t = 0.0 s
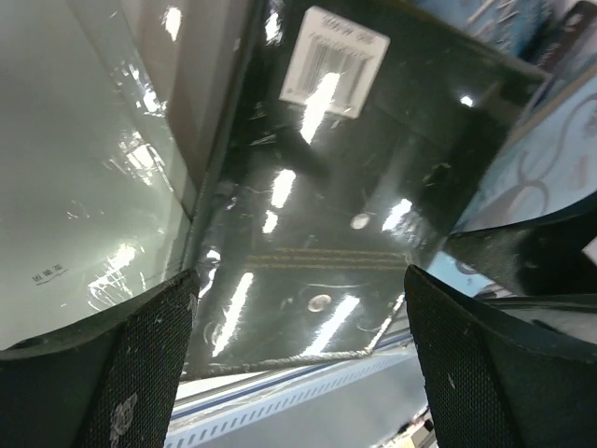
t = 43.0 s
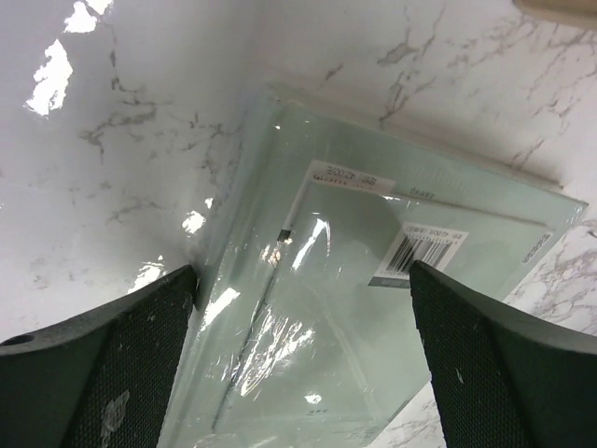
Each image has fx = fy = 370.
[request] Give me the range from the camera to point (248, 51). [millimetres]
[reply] 107 mm.
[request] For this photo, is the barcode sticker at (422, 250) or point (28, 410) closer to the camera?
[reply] Point (28, 410).
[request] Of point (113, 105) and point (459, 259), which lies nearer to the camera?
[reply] Point (113, 105).
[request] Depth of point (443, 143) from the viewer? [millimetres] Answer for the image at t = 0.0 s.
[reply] 182 mm.
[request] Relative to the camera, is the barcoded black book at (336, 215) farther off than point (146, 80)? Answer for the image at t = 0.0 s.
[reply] Yes.
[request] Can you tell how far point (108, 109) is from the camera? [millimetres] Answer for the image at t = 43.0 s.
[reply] 107 mm.
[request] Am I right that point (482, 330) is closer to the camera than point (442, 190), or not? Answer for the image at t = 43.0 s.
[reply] Yes.
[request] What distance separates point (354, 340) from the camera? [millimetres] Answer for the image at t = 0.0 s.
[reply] 250 mm.
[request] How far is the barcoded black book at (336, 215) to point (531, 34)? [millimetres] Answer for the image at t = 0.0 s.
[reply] 176 mm.
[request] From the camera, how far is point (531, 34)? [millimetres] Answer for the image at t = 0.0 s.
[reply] 225 mm.
